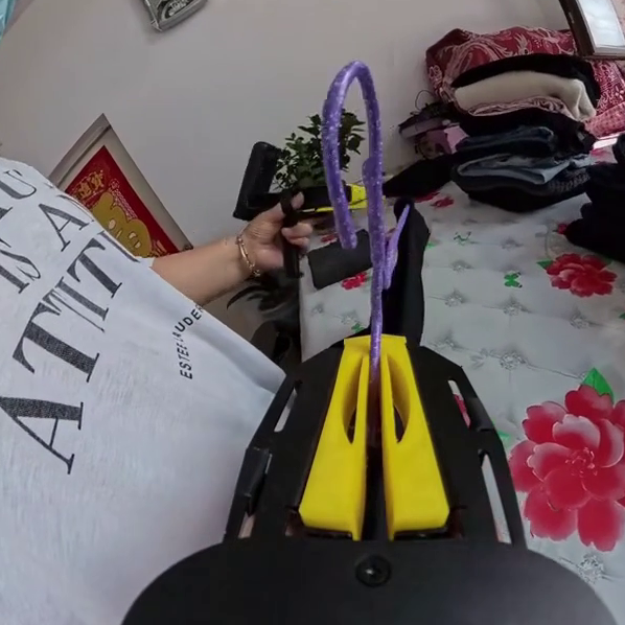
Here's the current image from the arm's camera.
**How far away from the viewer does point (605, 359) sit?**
Somewhere near 10.9 inches.

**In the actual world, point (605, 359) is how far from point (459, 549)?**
Around 18.0 inches.

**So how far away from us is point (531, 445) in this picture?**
10.5 inches from the camera.

